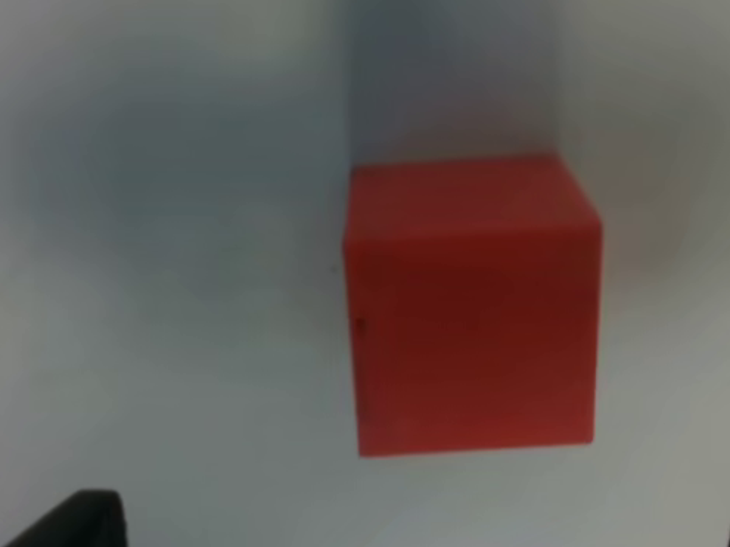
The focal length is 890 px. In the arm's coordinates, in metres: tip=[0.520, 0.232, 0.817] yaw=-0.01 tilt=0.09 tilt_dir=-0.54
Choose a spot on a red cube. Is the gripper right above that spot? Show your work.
Red cube: at (474, 254)
Where the gripper would land: (420, 401)
Error right in the image ≈ 0.009 m
Error up in the image ≈ 0.026 m
Image right, in the arm's axes = (cos(yaw), sin(yaw)) = (cos(-0.01), sin(-0.01)) = (1.000, -0.010)
Image up, in the arm's axes = (-sin(yaw), cos(yaw)) = (0.010, 1.000)
Move = error right × image right + error up × image up = 0.009 × (1.000, -0.010) + 0.026 × (0.010, 1.000) = (0.009, 0.026) m
Goal = tip + move = (0.520, 0.232) + (0.009, 0.026) = (0.529, 0.258) m
Length of the move = √(0.009² + 0.026²) = 0.028 m
Lined up (within 0.02 m)? 0.028 ≥ 0.02, so no
